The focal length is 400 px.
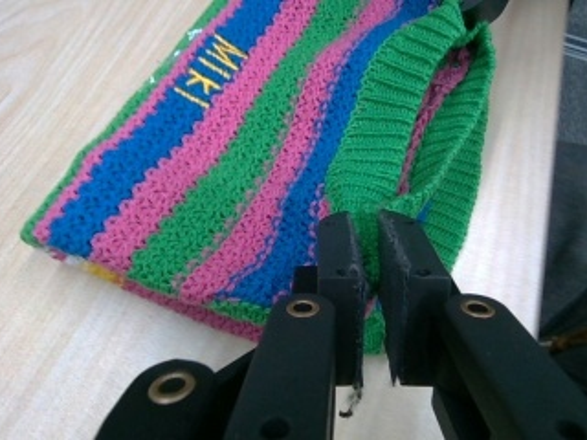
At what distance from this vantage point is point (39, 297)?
5.60 inches

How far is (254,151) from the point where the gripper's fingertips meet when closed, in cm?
4.8

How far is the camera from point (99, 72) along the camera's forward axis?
186 millimetres

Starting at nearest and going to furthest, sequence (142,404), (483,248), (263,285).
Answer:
1. (142,404)
2. (263,285)
3. (483,248)

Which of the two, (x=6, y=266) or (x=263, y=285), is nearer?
(x=263, y=285)

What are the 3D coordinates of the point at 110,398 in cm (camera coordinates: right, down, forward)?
(-5.6, 5.5, 12.8)

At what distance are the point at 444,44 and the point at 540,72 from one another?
0.095m

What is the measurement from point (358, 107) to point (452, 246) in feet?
0.189

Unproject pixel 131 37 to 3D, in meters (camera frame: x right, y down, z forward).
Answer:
(-0.076, -0.086, 0.195)

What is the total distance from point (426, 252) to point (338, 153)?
0.056m

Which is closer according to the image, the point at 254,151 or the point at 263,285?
the point at 263,285

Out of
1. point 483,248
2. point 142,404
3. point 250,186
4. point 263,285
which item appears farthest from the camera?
point 483,248

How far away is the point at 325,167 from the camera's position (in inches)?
4.97

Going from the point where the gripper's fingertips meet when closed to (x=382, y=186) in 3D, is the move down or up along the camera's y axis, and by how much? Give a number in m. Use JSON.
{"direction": "up", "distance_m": 0.018}

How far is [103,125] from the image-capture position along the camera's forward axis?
17.3 centimetres

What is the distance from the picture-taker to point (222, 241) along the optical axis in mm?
110

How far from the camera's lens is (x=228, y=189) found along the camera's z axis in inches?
4.77

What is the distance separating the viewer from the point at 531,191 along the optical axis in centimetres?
15.5

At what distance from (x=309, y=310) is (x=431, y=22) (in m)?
0.106

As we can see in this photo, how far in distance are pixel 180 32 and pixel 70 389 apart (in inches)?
6.24

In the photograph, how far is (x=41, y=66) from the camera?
188mm

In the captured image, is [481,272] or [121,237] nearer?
[121,237]

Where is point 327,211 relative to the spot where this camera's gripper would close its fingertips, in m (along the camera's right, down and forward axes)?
(-0.010, -0.010, 0.005)

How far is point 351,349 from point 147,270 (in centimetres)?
5.5

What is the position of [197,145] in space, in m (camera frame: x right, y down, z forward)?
(-0.030, -0.024, 0.130)

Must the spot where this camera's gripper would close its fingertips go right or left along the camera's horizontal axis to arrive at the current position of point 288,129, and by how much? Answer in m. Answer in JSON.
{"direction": "left", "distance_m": 0.021}

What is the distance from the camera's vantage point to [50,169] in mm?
164
